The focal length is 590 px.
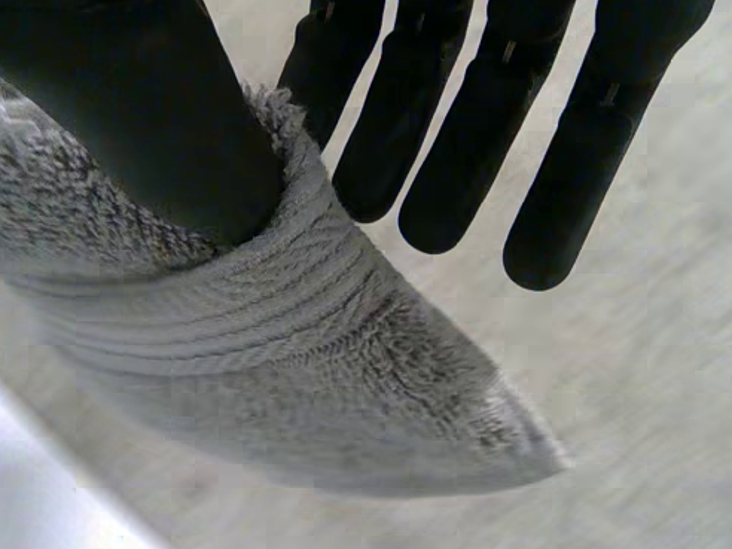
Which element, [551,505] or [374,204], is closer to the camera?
[374,204]

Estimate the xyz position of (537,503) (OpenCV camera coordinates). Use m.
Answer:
(0.163, 0.217, 0.558)

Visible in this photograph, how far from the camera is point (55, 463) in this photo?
59.7cm

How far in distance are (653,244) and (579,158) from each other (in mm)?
495

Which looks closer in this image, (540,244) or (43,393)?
(540,244)

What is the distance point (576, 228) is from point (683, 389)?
505 mm

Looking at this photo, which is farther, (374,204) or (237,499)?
(237,499)

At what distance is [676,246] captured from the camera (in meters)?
0.557

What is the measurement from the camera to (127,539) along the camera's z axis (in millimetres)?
576

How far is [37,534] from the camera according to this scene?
0.499m

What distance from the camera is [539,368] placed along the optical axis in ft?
1.865

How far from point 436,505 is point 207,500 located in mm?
233

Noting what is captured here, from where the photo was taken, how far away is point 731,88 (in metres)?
0.562

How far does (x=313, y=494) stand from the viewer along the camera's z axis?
0.586 m

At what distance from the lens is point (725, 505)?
21.05 inches

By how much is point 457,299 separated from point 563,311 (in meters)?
0.101

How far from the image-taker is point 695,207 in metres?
0.557

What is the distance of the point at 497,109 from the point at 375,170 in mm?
31

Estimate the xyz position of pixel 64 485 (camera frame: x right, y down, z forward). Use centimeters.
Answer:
(-30.0, 21.1, 57.7)

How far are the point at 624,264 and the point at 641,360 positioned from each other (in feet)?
0.304

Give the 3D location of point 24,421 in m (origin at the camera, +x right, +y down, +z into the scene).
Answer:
(-0.368, 0.159, 0.622)
